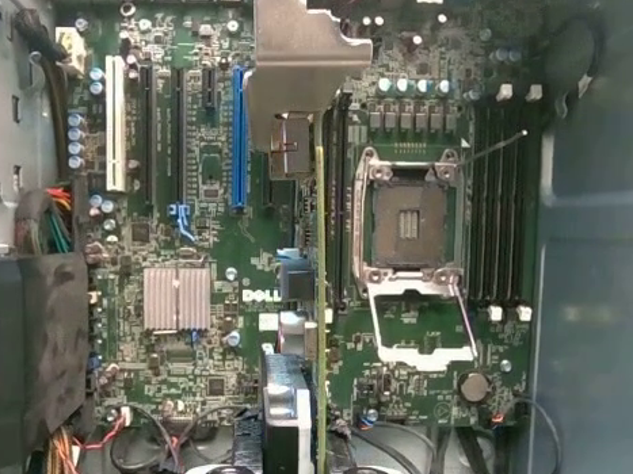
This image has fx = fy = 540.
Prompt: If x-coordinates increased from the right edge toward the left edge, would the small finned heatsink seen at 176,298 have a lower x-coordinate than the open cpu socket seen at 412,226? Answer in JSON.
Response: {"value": "no"}

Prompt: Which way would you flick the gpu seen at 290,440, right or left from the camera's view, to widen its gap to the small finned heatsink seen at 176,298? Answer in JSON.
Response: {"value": "right"}

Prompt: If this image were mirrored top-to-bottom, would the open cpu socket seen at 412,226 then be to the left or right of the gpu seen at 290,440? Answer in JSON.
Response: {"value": "right"}

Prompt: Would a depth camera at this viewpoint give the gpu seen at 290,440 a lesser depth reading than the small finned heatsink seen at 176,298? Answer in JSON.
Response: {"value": "yes"}

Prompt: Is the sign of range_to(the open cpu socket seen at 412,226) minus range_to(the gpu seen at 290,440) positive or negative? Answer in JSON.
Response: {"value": "positive"}

